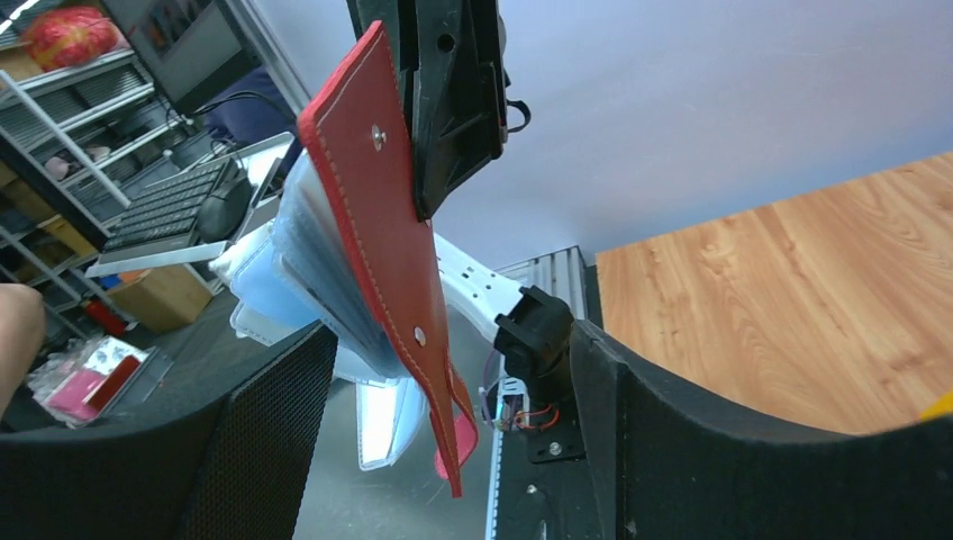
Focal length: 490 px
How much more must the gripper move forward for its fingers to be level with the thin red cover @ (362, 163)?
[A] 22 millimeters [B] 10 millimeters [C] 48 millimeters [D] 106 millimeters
A
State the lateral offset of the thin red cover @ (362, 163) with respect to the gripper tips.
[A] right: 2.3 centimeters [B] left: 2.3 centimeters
B
